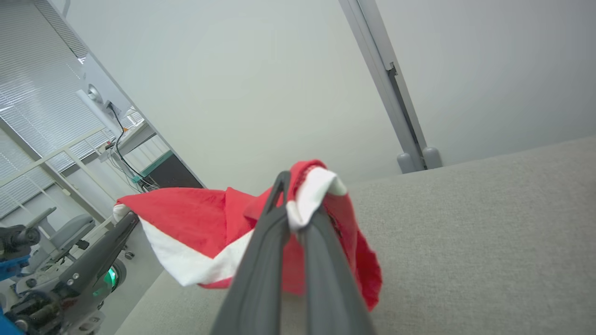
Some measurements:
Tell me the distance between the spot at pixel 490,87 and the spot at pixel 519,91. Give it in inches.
Around 2.3 in, point to point.
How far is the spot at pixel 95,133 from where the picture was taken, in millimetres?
Estimated at 2544 mm.
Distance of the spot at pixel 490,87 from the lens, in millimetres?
The spot at pixel 490,87 sits about 490 mm away.
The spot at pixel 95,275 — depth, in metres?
The depth is 0.190 m.
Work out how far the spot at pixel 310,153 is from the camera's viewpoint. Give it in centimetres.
79.6 cm.
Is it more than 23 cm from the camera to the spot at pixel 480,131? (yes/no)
Yes.
